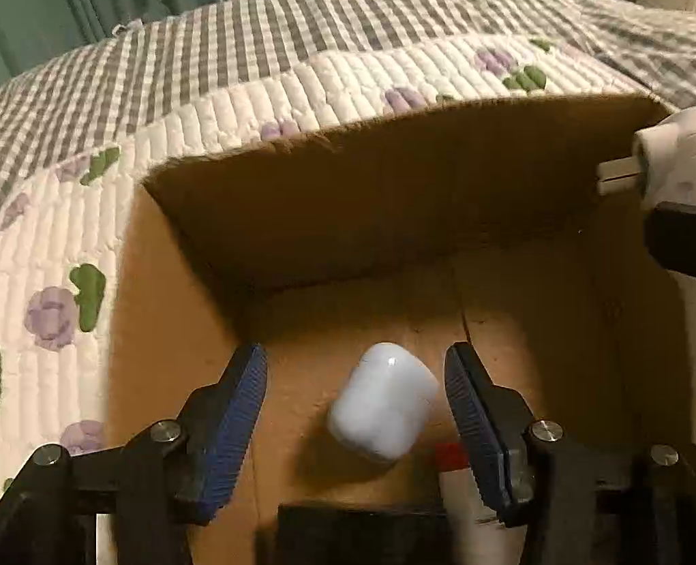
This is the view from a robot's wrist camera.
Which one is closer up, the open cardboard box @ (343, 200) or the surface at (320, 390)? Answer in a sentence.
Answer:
That's the open cardboard box @ (343, 200).
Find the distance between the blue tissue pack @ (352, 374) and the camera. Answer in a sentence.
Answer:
The camera can't see the blue tissue pack from here.
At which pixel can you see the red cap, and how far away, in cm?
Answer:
(451, 457), 16.3 cm
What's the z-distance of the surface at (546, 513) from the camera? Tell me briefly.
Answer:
Around 5.7 cm.
